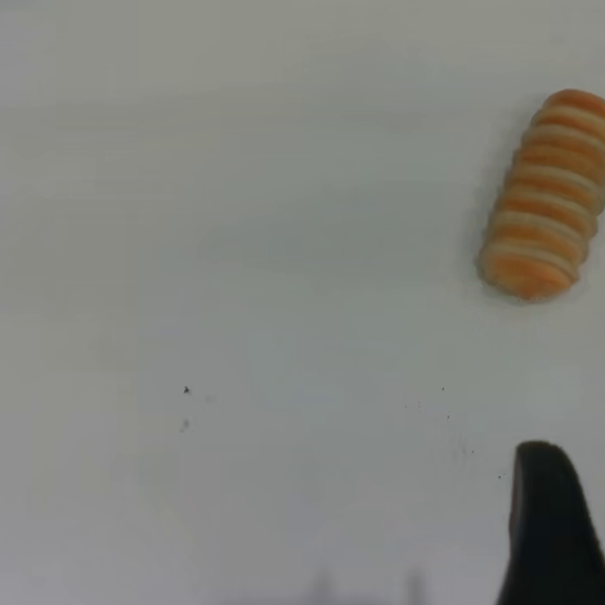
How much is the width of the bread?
6.3 centimeters.
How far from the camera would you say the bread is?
48.9 centimeters.
